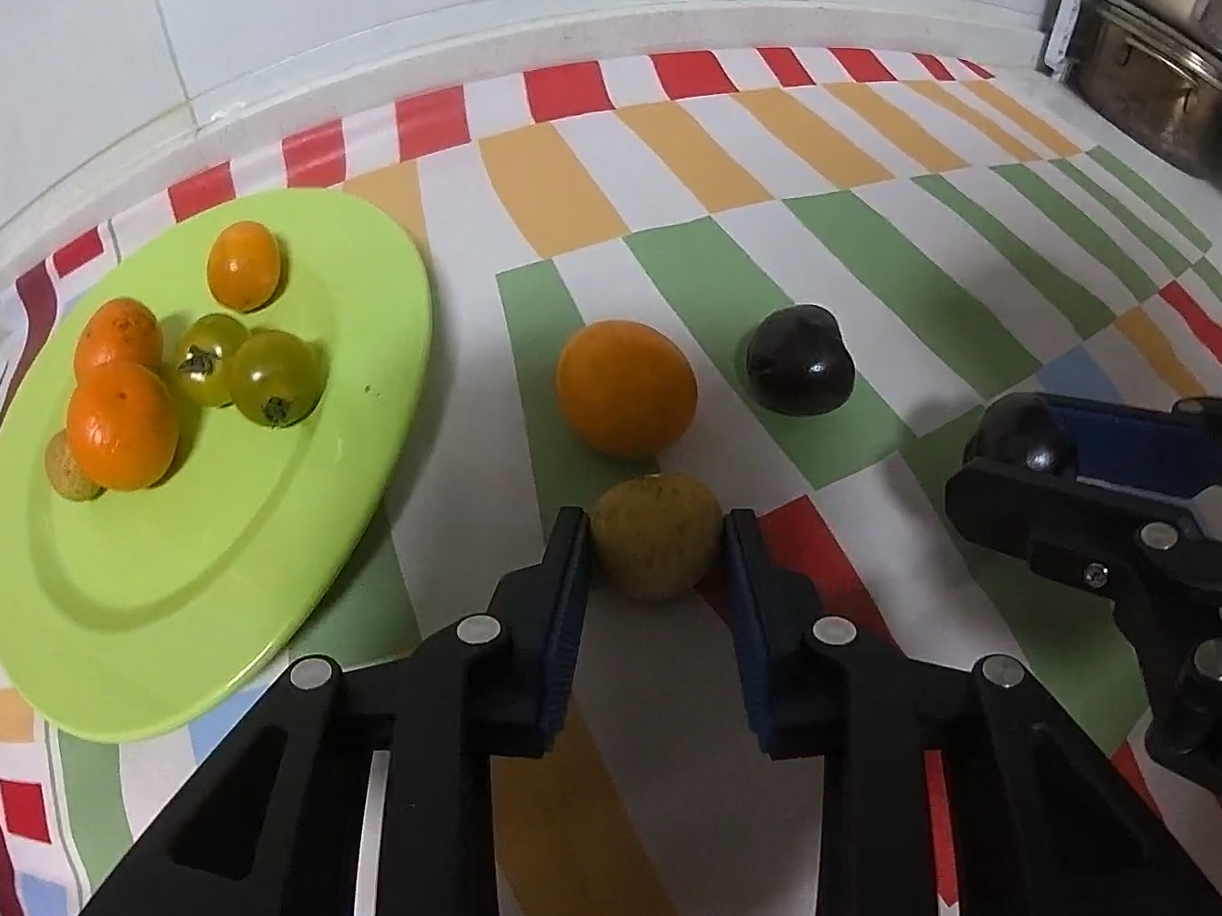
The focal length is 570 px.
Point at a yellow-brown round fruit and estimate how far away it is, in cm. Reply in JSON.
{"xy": [659, 527], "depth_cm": 10.8}
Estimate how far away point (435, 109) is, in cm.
25.2
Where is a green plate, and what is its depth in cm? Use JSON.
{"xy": [285, 506], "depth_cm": 11.7}
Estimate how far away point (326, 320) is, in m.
0.160
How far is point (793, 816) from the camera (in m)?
0.088
